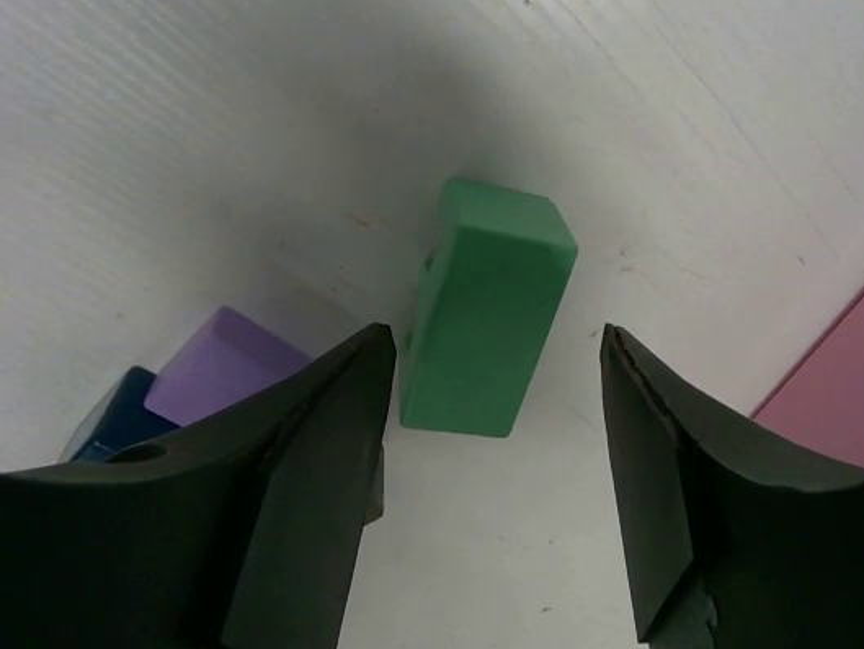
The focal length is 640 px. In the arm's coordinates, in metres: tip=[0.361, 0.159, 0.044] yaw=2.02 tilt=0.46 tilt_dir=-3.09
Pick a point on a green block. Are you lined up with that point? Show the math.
Green block: pixel (498, 267)
Going straight down, the gripper lands at: (493, 331)
Gap right in the picture ~ 0.002 m
Gap up in the picture ~ 0.018 m
Picture right, in the arm's axes = (cos(yaw), sin(yaw)) = (cos(2.02), sin(2.02)) = (-0.434, 0.901)
Picture up, in the arm's axes = (-sin(yaw), cos(yaw)) = (-0.901, -0.434)
Move = gap right * picture right + gap up * picture up = 0.002 * (-0.434, 0.901) + 0.018 * (-0.901, -0.434) = (-0.017, -0.006) m
Target = tip + move = (0.361, 0.159) + (-0.017, -0.006) = (0.344, 0.153) m
Length of the move = sqrt((-0.017)**2 + (-0.006)**2) = 0.018 m
Lined up (within 0.02 m)? 0.018 < 0.02, so yes
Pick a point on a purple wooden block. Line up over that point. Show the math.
Purple wooden block: pixel (234, 357)
Going straight down, the gripper lands at: (493, 331)
Gap right in the picture ~ -0.064 m
Gap up in the picture ~ -0.011 m
Picture right, in the arm's axes = (cos(yaw), sin(yaw)) = (cos(2.02), sin(2.02)) = (-0.434, 0.901)
Picture up, in the arm's axes = (-sin(yaw), cos(yaw)) = (-0.901, -0.434)
Move = gap right * picture right + gap up * picture up = -0.064 * (-0.434, 0.901) + (-0.011) * (-0.901, -0.434) = (0.038, -0.053) m
Target = tip + move = (0.361, 0.159) + (0.038, -0.053) = (0.399, 0.106) m
Length of the move = sqrt(0.038**2 + (-0.053)**2) = 0.065 m
Lined up before the move (within 0.02 m)? 0.065 >= 0.02, so no
